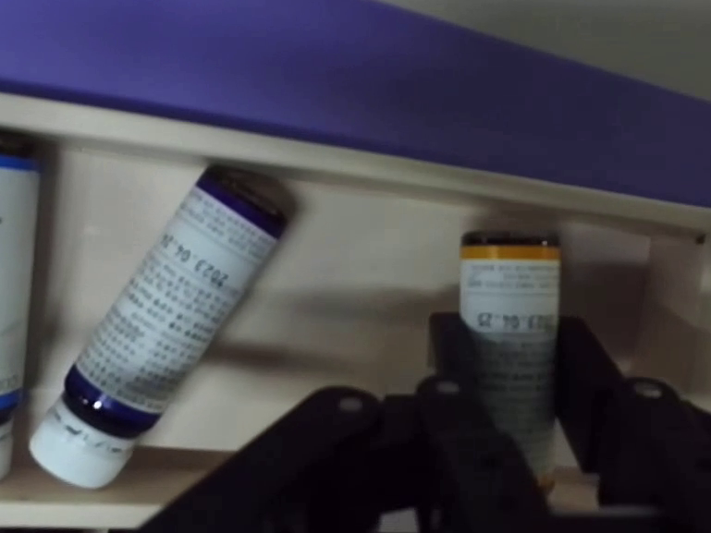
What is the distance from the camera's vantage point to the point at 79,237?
0.170 m

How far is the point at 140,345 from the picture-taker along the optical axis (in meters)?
0.156

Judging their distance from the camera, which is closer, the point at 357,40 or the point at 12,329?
the point at 12,329

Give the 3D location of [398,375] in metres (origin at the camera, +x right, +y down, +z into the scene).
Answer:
(0.012, 0.031, 0.192)

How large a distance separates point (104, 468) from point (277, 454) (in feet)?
0.243

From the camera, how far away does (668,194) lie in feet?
0.680

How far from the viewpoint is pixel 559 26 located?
19.5cm

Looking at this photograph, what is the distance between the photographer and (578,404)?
0.148 meters

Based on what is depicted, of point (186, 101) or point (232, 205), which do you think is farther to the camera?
point (186, 101)

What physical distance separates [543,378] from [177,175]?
102 mm

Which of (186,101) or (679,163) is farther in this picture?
(679,163)

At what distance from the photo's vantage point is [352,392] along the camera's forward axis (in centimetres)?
12.3

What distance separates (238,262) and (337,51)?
0.066 m

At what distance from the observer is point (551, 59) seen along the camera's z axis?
19.6 centimetres

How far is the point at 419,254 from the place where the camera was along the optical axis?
189 millimetres

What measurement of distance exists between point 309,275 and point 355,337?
0.022 m

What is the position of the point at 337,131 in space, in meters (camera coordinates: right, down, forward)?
(-0.005, -0.037, 0.185)

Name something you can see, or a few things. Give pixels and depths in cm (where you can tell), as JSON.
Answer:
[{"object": "orange band", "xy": [510, 253]}, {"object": "purple-banded bottle", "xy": [176, 295], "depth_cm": 15.5}]
